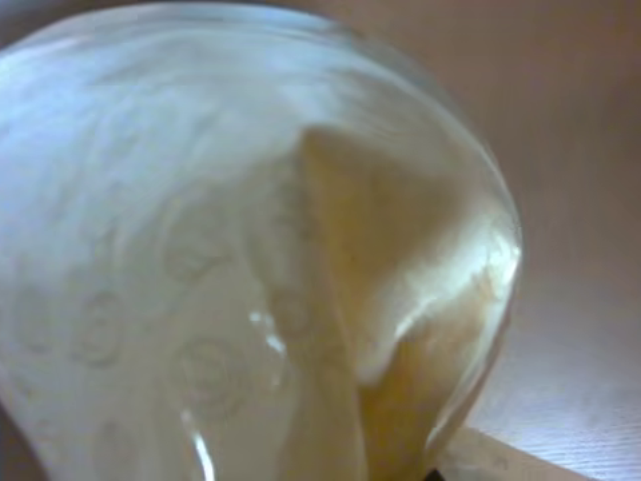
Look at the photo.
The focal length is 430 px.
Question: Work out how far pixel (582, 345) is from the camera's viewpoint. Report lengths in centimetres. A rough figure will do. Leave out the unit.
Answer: 26

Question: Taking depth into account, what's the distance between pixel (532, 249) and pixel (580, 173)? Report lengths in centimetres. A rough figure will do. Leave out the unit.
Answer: 6

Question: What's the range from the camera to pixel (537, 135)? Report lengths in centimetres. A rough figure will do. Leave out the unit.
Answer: 27

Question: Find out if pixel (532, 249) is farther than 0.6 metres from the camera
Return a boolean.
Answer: False

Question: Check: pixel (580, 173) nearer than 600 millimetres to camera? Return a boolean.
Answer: True

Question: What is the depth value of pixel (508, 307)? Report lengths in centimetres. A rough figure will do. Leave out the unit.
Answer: 27

